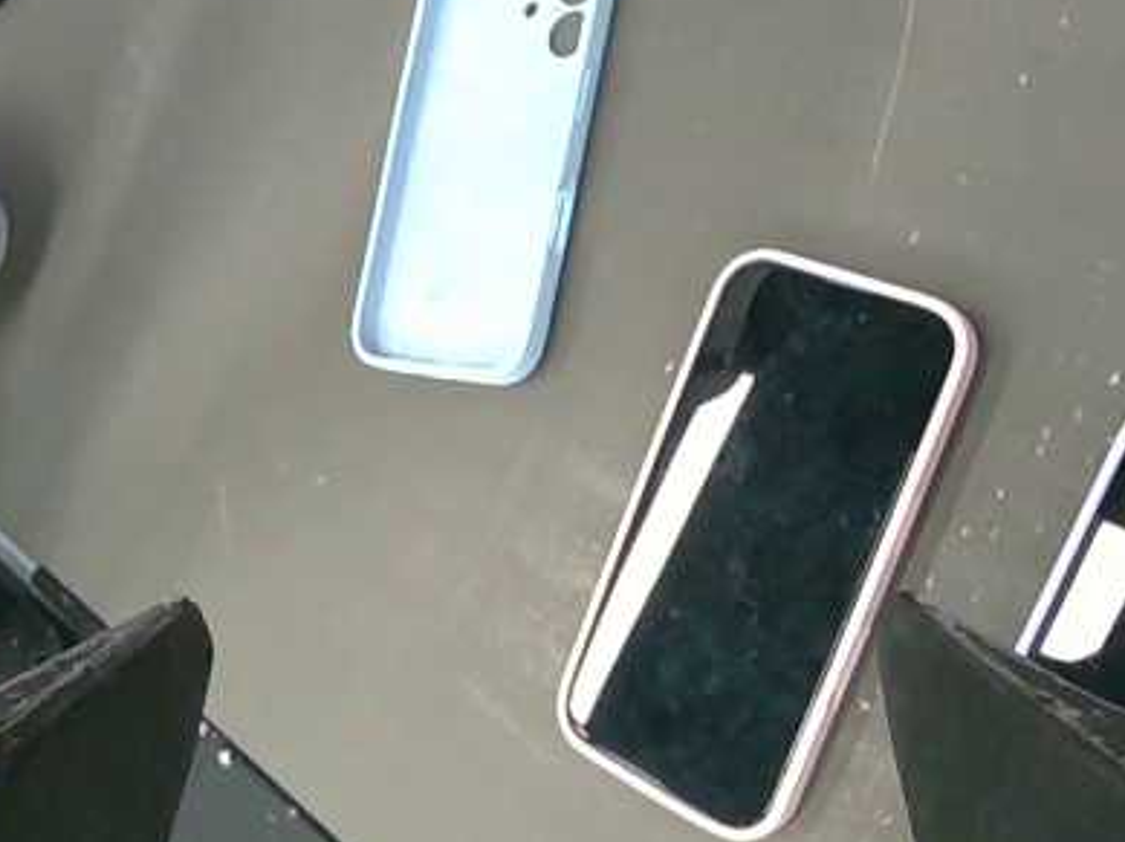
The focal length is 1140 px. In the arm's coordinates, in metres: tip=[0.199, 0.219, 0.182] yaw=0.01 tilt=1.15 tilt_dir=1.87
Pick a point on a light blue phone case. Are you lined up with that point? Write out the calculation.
Light blue phone case: pixel (493, 117)
Where the gripper would land, going straight down: (901, 661)
Error right in the picture ≈ -0.125 m
Error up in the picture ≈ 0.181 m
Picture right, in the arm's axes = (cos(yaw), sin(yaw)) = (cos(0.01), sin(0.01)) = (1.000, 0.010)
Picture up, in the arm's axes = (-sin(yaw), cos(yaw)) = (-0.010, 1.000)
Move = error right × picture right + error up × picture up = -0.125 × (1.000, 0.010) + 0.181 × (-0.010, 1.000) = (-0.127, 0.180) m
New position = tip + move = (0.199, 0.219) + (-0.127, 0.180) = (0.072, 0.399) m
Length of the move = √((-0.127)² + 0.180²) = 0.220 m
Lined up (within 0.02 m)? 0.220 ≥ 0.02, so no
